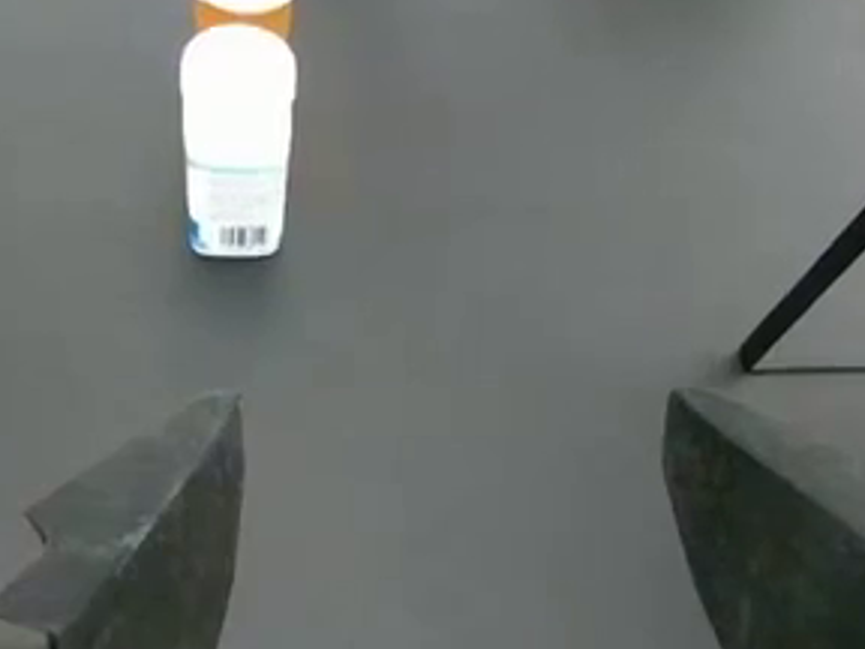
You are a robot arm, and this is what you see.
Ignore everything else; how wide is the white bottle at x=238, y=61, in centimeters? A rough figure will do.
4 centimeters.
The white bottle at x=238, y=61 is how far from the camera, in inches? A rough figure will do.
13 inches.
